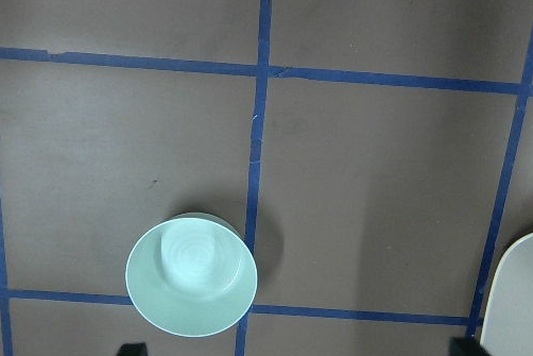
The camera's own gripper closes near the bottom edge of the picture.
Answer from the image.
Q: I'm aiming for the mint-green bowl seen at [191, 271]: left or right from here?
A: Left
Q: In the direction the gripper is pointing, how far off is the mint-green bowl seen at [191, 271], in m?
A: 0.320 m
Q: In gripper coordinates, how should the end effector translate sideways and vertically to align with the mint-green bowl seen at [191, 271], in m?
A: 0.081 m left / 0.071 m down
